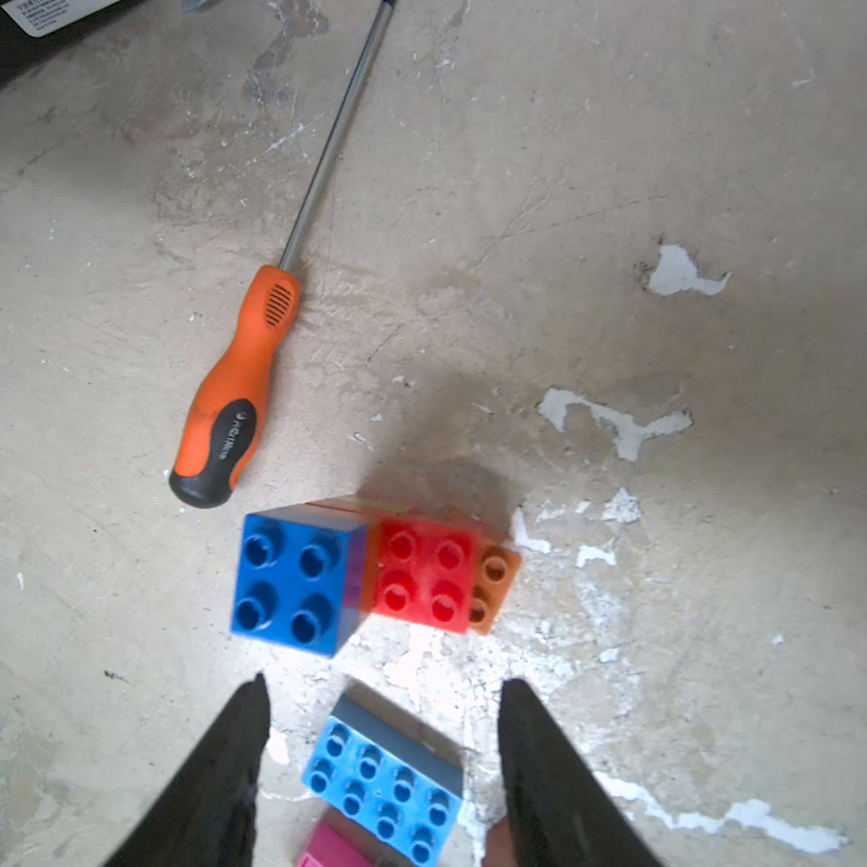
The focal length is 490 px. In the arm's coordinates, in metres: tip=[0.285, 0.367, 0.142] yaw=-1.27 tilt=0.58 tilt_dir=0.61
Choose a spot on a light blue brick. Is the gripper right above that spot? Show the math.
Light blue brick: pixel (382, 788)
Going straight down, the gripper lands at: (423, 610)
Error right in the picture: about -0.021 m
Error up in the picture: about -0.079 m
Picture right, in the arm's axes = (cos(yaw), sin(yaw)) = (cos(-1.27), sin(-1.27)) = (0.296, -0.955)
Picture up, in the arm's axes = (-sin(yaw), cos(yaw)) = (0.955, 0.296)
Move = error right * picture right + error up * picture up = -0.021 * (0.296, -0.955) + (-0.079) * (0.955, 0.296) = (-0.082, -0.003) m
Target = tip + move = (0.285, 0.367) + (-0.082, -0.003) = (0.203, 0.364) m
Length of the move = sqrt((-0.082)^2 + (-0.003)^2) = 0.082 m
Lined up (within 0.02 m)? 0.082 >= 0.02, so no
